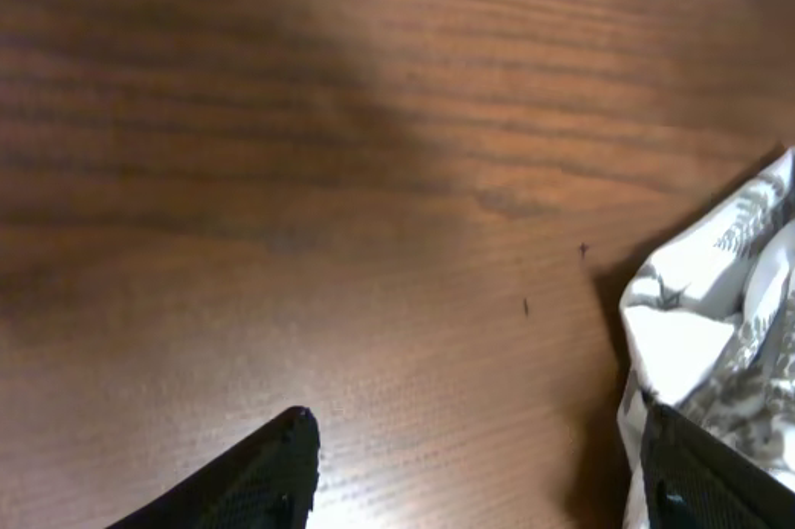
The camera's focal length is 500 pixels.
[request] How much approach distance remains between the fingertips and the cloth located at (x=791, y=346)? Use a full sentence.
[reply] The fingertips would draw level with the cloth located at (x=791, y=346) after a forward move of 0.098 m.
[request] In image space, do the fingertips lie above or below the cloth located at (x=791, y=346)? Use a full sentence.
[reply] The fingertips appear below the cloth located at (x=791, y=346) in the image.
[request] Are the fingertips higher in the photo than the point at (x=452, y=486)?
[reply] Yes.
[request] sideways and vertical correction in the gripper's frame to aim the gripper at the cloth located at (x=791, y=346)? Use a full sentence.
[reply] The sideways and vertical offset from the gripper's axis to the cloth located at (x=791, y=346) is 0.135 m right and 0.053 m down.
